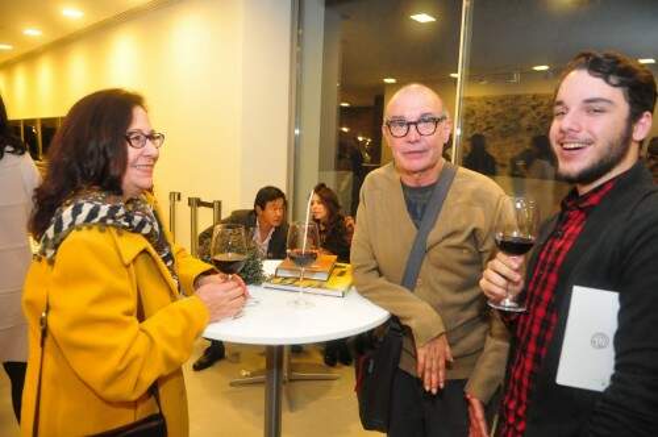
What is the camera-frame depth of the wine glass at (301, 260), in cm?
150.3
